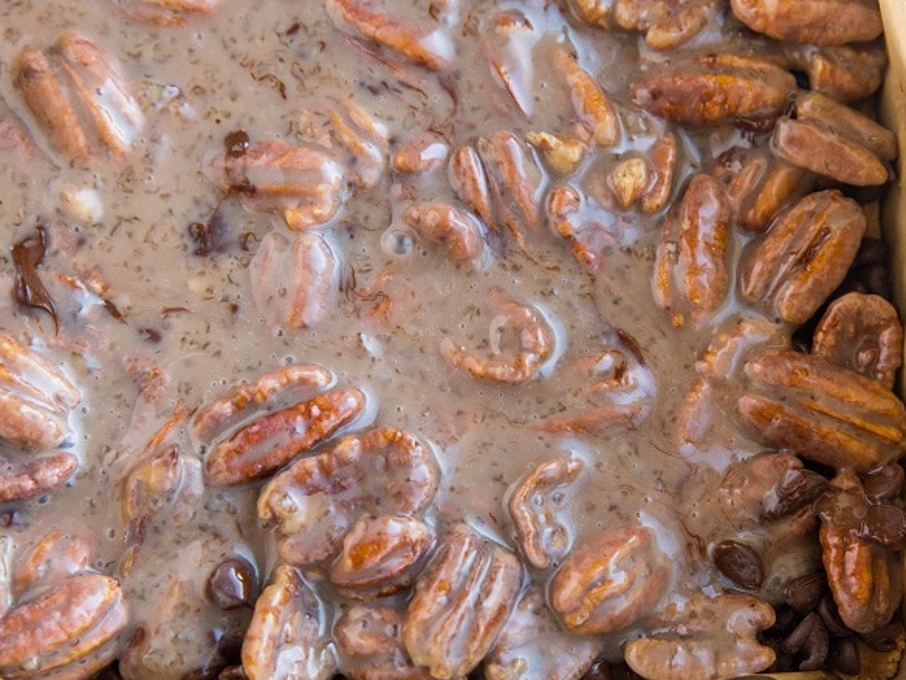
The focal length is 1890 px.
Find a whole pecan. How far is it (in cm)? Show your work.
Pixel: (347, 490)
Endpoints: (264, 521), (431, 453)
Size in the image = sqrt((431 - 264)^2 + (521 - 453)^2) = 180 px
Physical size ≈ 3.1 cm
Distance from the camera = focal length * physical size / size in the image = 1890 * 3.1 / 180 = 32.5 cm
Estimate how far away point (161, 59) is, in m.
0.349
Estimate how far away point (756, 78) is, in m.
0.343
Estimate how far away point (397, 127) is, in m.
0.348
